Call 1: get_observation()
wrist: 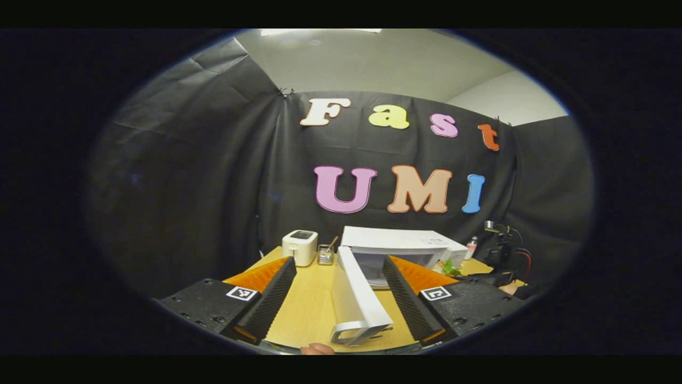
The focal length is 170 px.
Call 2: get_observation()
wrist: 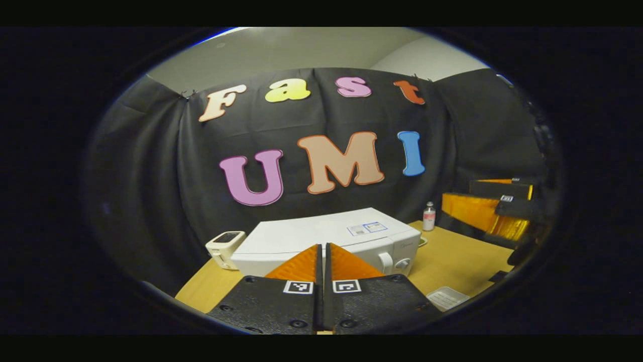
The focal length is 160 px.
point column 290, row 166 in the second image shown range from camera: 0.660 m
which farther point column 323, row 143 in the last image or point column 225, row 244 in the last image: point column 323, row 143 in the last image
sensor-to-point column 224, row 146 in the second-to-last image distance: 0.596 m
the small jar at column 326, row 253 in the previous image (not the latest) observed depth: 0.808 m
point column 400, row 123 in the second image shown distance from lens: 0.690 m
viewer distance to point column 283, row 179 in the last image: 0.664 m
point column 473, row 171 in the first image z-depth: 0.777 m
